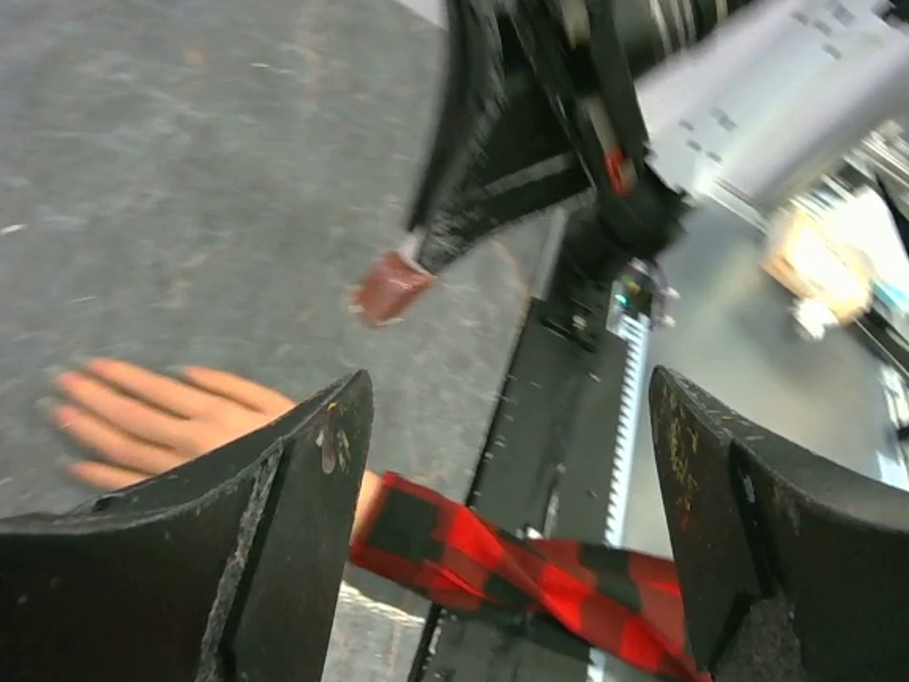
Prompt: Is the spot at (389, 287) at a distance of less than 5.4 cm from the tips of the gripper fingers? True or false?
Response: false

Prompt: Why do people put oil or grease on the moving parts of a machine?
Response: It reduces friction and wear between the parts.

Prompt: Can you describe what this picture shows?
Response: A hand with a red and black checked sleeve rests on a worn grey surface, near a dark mechanical arm with a reddish tip and a black rail, seen between two dark jaws.

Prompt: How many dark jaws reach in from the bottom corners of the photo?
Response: There are two dark jaws.

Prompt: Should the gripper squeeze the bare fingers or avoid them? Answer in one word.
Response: Avoid

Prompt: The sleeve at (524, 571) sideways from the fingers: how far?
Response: right 0.7 cm

